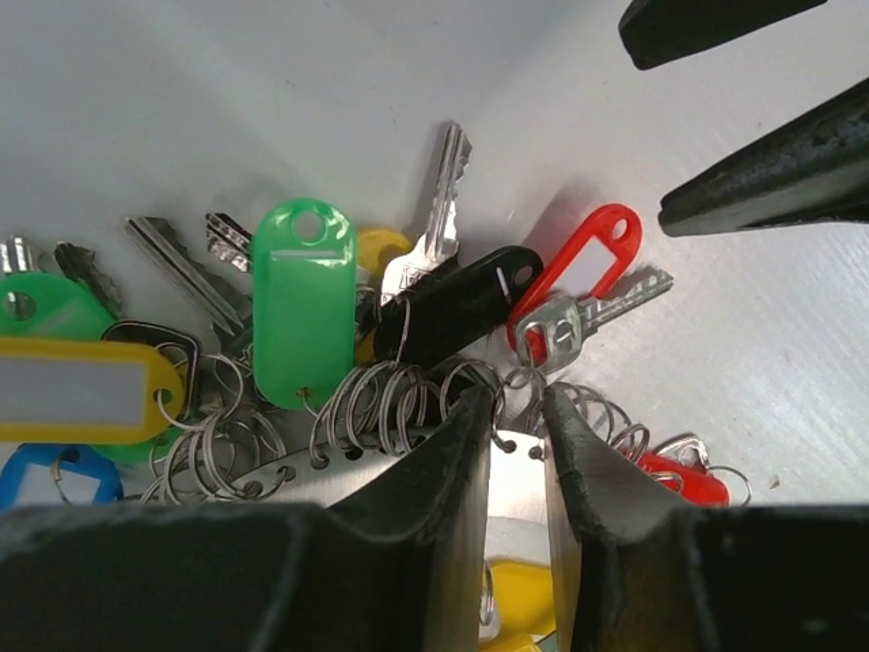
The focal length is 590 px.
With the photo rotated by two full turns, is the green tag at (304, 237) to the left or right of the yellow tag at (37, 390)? right
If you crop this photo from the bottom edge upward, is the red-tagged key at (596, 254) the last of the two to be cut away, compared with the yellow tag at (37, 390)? yes
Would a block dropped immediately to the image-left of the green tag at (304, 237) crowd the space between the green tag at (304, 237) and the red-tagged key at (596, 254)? no
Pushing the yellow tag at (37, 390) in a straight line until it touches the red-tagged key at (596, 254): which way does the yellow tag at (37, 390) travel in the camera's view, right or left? right
